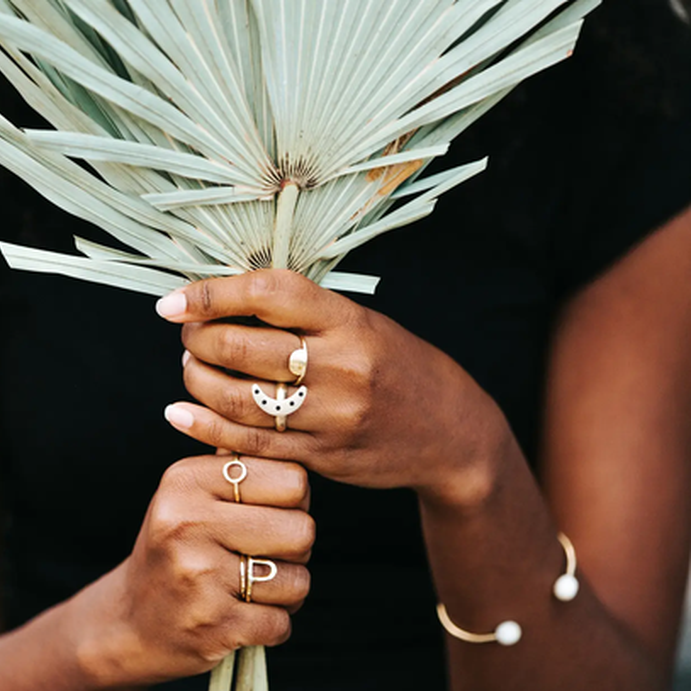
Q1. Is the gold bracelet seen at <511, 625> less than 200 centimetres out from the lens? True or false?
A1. True

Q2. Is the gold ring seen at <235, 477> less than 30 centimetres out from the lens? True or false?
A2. False

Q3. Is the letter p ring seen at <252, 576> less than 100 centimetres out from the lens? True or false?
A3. True

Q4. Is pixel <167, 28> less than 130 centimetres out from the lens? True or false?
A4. True

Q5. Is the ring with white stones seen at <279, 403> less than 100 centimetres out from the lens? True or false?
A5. True

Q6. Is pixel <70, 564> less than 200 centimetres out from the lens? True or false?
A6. True

